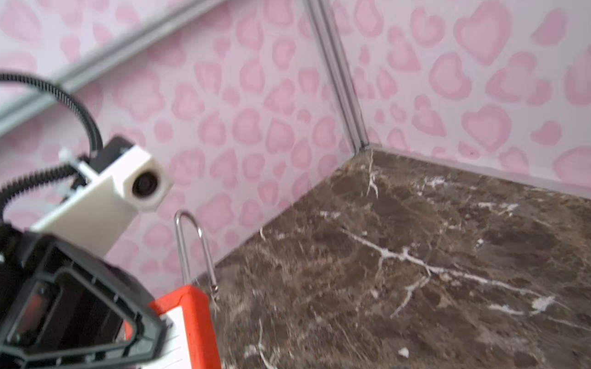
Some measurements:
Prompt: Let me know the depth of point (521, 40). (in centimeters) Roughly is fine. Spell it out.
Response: forty-three centimetres

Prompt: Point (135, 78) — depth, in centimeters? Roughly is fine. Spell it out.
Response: fifty-three centimetres

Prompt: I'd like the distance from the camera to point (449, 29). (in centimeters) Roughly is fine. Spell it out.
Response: forty-nine centimetres

